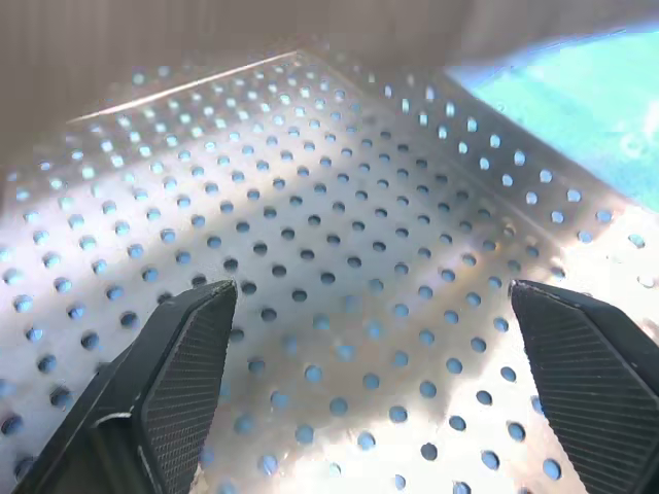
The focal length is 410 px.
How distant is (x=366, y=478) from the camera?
0.483 ft

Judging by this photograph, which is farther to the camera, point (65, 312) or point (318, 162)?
point (318, 162)

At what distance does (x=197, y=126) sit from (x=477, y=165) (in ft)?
0.57

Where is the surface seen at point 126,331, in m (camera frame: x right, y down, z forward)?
(-0.085, 0.036, 0.174)

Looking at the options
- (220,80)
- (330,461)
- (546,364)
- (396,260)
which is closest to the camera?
(546,364)

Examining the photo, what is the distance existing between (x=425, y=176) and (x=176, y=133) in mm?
154

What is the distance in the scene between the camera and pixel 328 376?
16.9cm

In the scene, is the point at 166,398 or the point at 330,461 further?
the point at 330,461

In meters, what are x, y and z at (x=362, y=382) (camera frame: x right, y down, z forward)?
(0.016, 0.056, 0.168)

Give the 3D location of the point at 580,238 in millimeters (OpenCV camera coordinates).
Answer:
(136, -5, 215)

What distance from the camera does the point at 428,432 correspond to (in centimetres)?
15.8

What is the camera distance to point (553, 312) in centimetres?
8.5

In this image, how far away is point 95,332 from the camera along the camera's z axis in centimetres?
17.3

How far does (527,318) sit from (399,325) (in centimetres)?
9.0

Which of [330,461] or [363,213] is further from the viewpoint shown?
[363,213]

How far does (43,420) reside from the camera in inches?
5.95

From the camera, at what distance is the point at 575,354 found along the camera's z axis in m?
0.08

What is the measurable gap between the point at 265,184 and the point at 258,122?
2.10 inches

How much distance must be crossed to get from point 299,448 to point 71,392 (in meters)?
0.09

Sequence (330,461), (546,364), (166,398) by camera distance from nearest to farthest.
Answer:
(166,398)
(546,364)
(330,461)

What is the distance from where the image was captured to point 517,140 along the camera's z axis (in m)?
0.22

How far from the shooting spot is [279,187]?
0.771ft

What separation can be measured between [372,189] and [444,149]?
57 mm
